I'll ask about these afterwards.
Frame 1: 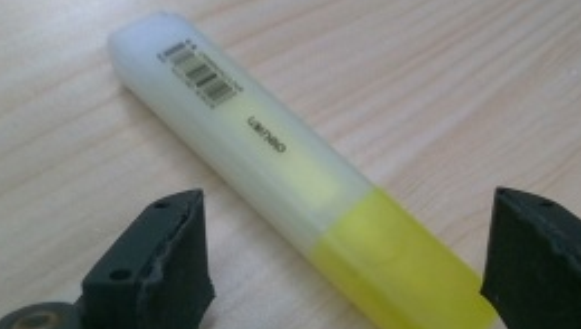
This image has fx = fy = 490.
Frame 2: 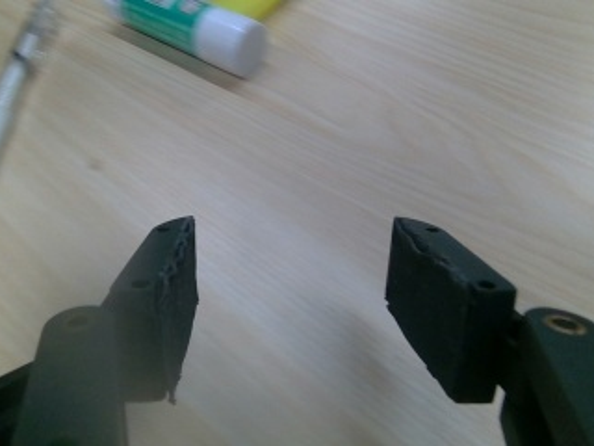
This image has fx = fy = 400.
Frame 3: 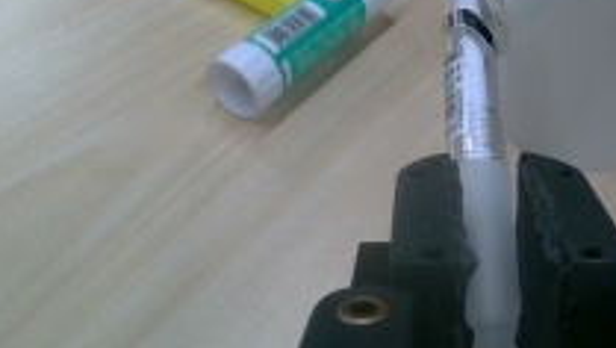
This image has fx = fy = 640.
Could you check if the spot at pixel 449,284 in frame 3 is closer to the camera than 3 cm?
no
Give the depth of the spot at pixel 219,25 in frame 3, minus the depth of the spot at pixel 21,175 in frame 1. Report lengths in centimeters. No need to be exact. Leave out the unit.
17
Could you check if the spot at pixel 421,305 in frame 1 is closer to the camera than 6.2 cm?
no
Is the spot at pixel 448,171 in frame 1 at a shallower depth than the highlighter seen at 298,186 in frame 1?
no
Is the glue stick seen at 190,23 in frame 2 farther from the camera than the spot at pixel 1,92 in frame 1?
yes
